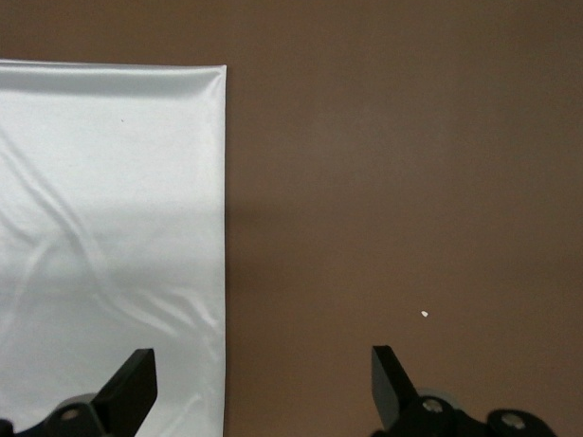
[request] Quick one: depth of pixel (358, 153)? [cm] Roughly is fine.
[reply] Depth: 52 cm.
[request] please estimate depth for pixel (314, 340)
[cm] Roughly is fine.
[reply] Approximately 56 cm.
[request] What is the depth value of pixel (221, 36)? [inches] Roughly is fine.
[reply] Its depth is about 20 in.
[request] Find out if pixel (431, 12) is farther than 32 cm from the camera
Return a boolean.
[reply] true
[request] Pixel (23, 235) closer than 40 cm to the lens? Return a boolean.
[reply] false
